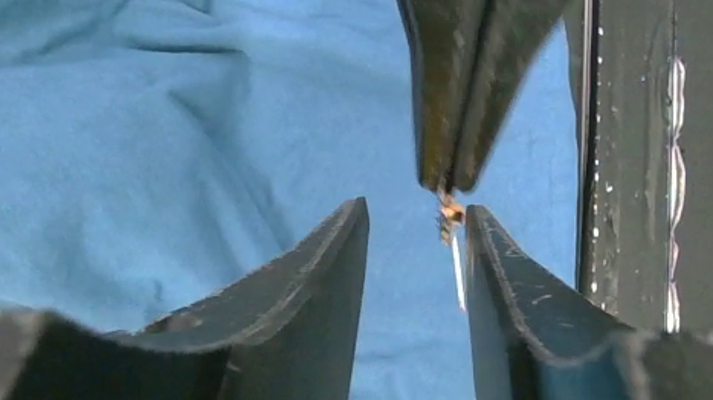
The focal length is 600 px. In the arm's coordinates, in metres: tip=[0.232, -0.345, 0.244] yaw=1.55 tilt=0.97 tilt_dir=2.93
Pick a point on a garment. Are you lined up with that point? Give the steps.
Garment: at (182, 69)
Spot straight below the gripper: (332, 196)
Error right in the picture ≈ -0.084 m
Error up in the picture ≈ 0.068 m
Picture right, in the arm's axes = (cos(yaw), sin(yaw)) = (cos(1.55), sin(1.55)) = (0.021, 1.000)
Picture up, in the arm's axes = (-sin(yaw), cos(yaw)) = (-1.000, 0.021)
Move = error right * picture right + error up * picture up = -0.084 * (0.021, 1.000) + 0.068 * (-1.000, 0.021) = (-0.070, -0.083) m
Target = tip + move = (0.232, -0.345) + (-0.070, -0.083) = (0.162, -0.428) m
Length of the move = sqrt((-0.070)^2 + (-0.083)^2) = 0.109 m
Lined up (within 0.02 m)? 0.109 >= 0.02, so no
